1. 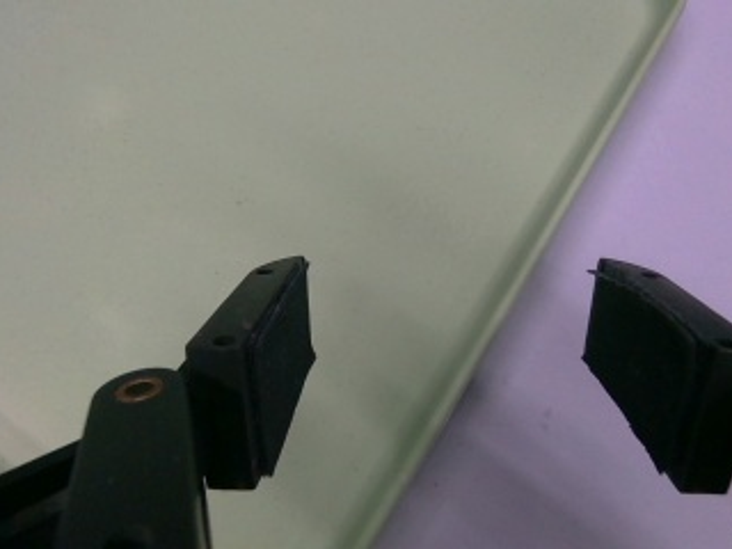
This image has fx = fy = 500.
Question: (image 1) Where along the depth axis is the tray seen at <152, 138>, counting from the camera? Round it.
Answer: 17 centimetres.

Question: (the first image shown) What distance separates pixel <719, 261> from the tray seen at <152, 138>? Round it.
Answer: 19 centimetres.

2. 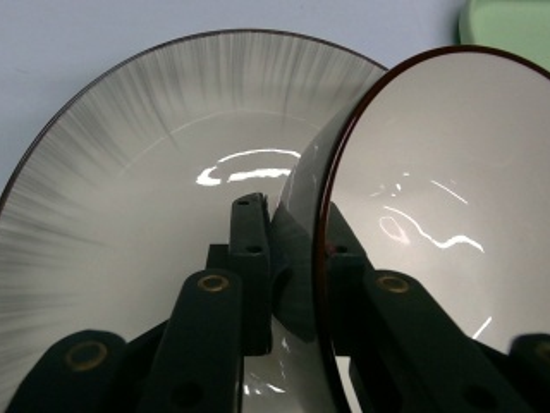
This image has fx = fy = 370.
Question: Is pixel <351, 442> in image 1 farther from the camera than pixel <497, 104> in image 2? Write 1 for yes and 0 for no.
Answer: 0

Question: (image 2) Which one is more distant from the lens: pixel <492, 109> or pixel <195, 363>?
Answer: Pixel <492, 109>.

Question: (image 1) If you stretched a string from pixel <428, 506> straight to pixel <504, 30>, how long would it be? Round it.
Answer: 16 centimetres.

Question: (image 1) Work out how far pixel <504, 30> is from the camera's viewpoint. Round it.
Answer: 18 centimetres.

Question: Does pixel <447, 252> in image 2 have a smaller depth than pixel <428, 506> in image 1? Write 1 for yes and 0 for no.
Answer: 0

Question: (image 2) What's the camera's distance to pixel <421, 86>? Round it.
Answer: 14 centimetres.

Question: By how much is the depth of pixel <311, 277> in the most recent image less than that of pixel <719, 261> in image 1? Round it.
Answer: 6 centimetres.

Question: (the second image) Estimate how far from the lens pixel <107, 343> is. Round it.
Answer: 6 centimetres.

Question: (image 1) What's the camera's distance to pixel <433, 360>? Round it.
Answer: 14 centimetres.

